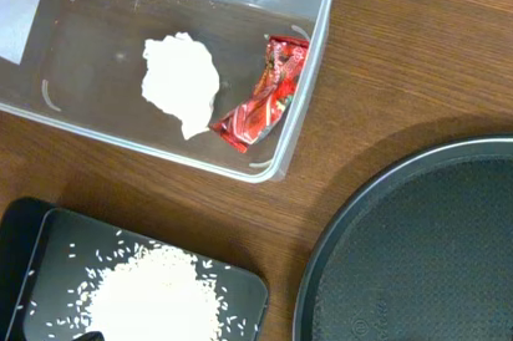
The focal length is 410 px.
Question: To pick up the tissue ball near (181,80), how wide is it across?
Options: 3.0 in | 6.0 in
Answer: 3.0 in

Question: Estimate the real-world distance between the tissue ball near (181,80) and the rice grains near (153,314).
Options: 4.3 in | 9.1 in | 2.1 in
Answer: 9.1 in

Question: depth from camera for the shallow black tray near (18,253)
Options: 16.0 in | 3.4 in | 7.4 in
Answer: 16.0 in

